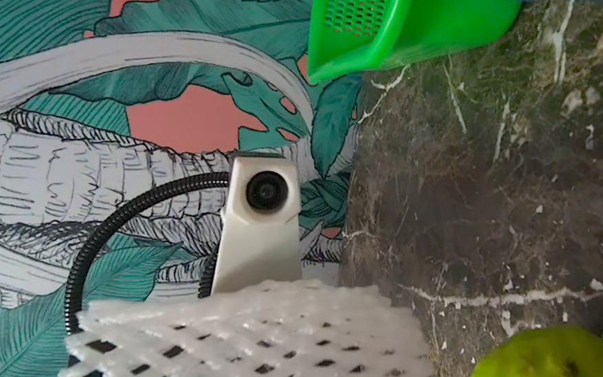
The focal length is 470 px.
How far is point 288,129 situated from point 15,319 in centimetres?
42.9

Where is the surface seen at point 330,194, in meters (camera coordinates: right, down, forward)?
(0.055, 0.010, 0.766)

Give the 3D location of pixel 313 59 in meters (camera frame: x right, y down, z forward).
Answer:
(0.020, -0.143, 0.566)

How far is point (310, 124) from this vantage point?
754mm

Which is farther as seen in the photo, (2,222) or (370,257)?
(2,222)

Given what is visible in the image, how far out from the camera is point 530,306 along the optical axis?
0.806ft

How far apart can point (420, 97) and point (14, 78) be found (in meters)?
0.532

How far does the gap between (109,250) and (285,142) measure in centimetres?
28.0

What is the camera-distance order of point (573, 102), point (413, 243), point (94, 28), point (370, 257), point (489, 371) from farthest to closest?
point (94, 28)
point (370, 257)
point (413, 243)
point (573, 102)
point (489, 371)

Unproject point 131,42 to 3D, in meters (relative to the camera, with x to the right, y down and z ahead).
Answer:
(-0.220, -0.187, 0.715)

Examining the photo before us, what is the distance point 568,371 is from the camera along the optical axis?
14.2 centimetres

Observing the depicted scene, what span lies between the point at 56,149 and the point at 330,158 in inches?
14.40

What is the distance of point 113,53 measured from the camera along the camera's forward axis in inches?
28.06

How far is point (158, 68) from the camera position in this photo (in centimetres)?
72.2

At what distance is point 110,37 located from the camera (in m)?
0.711

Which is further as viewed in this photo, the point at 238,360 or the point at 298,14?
the point at 298,14

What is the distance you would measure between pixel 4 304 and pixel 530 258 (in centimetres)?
70.0

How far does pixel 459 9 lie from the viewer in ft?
0.881

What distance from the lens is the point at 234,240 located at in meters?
0.257

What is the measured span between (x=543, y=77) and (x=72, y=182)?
642 mm

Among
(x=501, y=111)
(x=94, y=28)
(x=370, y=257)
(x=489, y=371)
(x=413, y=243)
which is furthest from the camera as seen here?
(x=94, y=28)

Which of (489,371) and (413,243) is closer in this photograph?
(489,371)

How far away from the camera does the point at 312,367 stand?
131mm
